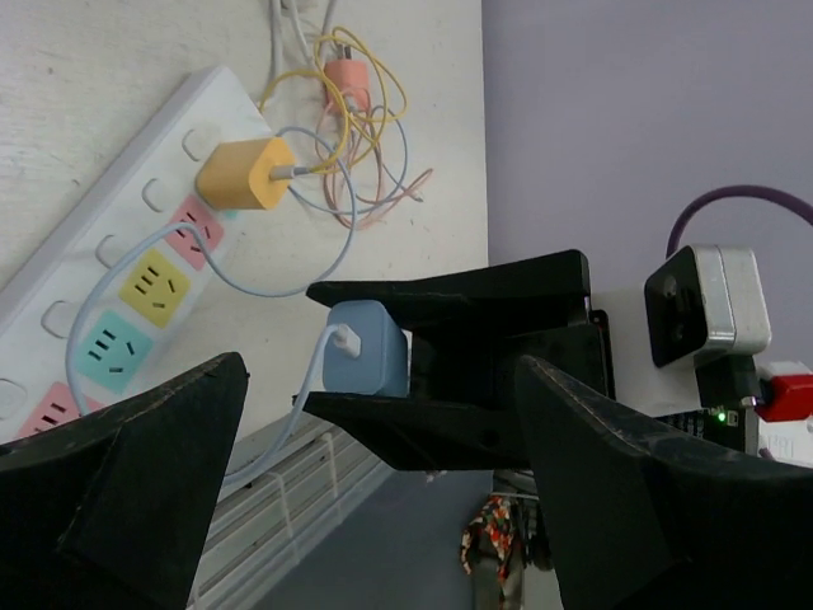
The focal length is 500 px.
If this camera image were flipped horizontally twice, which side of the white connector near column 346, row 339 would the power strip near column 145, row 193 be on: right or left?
left
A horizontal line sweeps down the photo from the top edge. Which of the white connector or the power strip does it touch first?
the power strip
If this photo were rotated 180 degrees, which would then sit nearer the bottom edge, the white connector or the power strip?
the power strip
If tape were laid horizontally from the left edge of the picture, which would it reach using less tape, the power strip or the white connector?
the power strip
